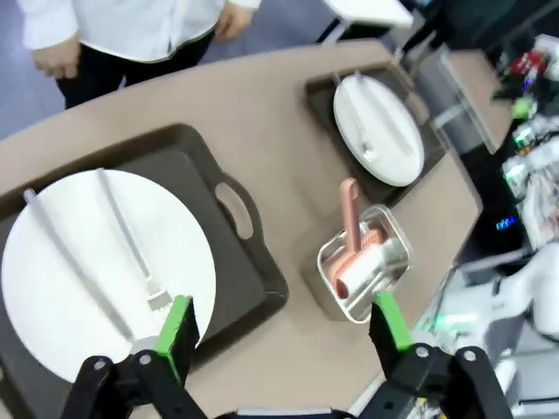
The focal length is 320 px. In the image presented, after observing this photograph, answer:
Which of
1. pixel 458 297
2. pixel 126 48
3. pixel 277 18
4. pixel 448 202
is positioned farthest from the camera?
pixel 277 18

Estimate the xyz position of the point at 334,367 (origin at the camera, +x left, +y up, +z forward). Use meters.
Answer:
(-0.085, -0.233, 0.440)

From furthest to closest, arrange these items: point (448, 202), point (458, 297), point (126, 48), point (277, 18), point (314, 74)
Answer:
point (277, 18) → point (458, 297) → point (448, 202) → point (314, 74) → point (126, 48)

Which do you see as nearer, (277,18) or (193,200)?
(193,200)

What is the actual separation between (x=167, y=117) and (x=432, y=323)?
83.0 cm

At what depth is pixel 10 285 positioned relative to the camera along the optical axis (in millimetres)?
247

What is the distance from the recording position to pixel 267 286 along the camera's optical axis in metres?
0.42

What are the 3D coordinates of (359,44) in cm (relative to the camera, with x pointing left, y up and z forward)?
(-22.3, 47.2, 77.3)

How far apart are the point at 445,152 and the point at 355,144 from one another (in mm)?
355

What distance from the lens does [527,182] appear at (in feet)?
4.89

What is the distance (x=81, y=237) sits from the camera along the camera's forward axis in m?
0.31

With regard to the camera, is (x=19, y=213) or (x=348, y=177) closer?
(x=19, y=213)

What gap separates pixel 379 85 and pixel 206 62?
115.8 cm

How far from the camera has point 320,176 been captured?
540mm

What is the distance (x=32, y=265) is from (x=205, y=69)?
401 millimetres

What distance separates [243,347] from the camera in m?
0.38

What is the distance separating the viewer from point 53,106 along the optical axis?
1.08m

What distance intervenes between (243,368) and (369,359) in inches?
8.83

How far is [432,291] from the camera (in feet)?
1.99

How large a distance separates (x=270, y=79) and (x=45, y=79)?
4.069ft

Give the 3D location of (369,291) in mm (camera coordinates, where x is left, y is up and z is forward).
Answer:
(-151, -128, 505)

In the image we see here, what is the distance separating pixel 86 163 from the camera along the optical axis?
0.33 m

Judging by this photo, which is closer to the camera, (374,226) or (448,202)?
(374,226)
